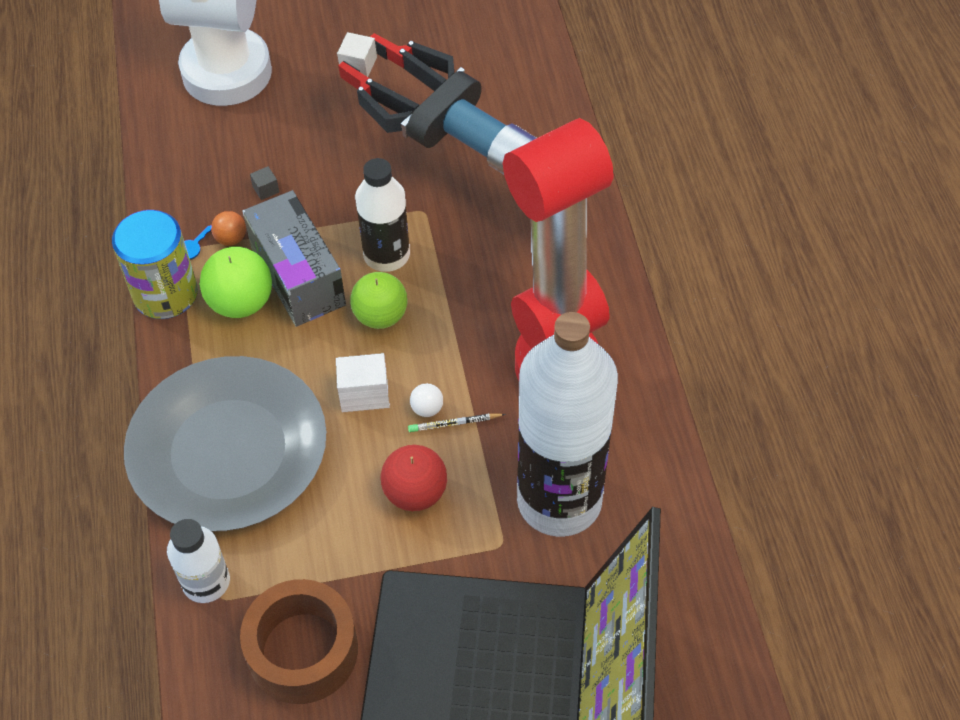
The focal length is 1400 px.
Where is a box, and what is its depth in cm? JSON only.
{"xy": [295, 258], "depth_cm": 154.3}
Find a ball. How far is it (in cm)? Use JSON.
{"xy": [228, 228], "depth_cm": 161.1}
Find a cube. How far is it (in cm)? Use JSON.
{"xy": [264, 183], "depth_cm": 166.3}
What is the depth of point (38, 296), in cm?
273.4
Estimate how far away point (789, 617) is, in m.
2.346
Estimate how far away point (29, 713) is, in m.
2.272
